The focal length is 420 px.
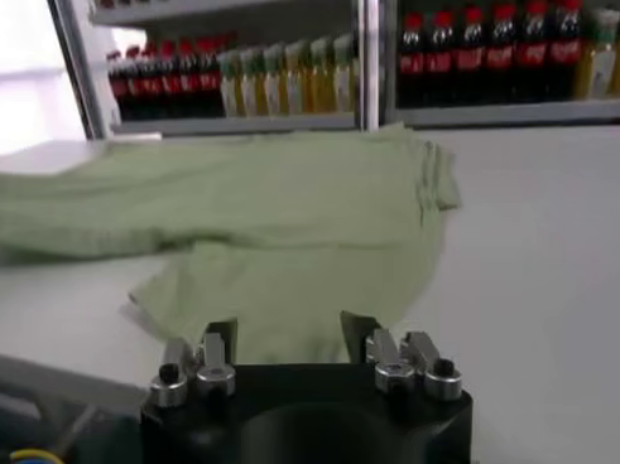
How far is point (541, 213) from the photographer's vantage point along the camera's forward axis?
1.289ft

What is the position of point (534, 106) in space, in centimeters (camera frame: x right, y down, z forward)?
(56.1, -31.4, 108.4)

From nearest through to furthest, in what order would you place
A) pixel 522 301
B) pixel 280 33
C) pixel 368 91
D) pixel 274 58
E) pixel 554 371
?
pixel 554 371, pixel 522 301, pixel 368 91, pixel 274 58, pixel 280 33

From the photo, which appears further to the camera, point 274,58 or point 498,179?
point 274,58

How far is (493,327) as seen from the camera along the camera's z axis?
0.856 ft

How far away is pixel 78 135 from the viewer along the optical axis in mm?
2325

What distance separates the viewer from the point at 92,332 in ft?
0.920

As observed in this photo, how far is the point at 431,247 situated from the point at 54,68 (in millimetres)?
2531

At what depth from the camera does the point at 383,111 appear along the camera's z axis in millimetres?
1131

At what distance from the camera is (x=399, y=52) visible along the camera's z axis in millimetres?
1140

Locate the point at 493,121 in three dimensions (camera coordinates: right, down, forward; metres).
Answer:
(0.479, -0.290, 1.131)

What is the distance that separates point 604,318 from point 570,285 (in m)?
0.035

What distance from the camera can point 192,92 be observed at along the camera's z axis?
1.338m

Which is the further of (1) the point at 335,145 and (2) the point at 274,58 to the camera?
(2) the point at 274,58

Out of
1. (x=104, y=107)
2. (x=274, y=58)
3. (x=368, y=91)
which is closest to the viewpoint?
(x=368, y=91)

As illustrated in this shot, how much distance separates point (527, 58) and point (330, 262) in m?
1.010

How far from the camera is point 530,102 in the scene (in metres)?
1.101

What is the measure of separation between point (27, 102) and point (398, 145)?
2.550m

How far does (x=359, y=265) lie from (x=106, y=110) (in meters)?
2.342

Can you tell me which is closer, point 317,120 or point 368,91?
point 368,91

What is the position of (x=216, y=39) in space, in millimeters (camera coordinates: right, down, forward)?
(-308, -632, 1361)

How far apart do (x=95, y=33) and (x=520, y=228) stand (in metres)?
2.339

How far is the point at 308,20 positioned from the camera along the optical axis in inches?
56.86
